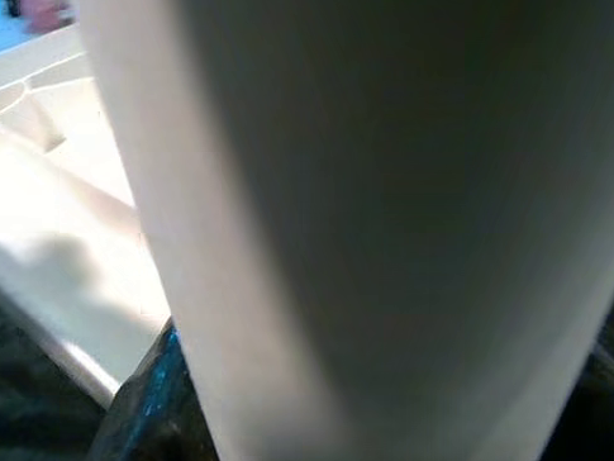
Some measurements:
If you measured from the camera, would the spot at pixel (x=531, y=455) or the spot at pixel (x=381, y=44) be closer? The spot at pixel (x=381, y=44).
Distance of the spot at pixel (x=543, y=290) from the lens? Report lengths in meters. 0.059 metres.
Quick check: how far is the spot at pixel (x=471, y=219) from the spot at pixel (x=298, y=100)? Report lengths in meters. 0.021 metres.
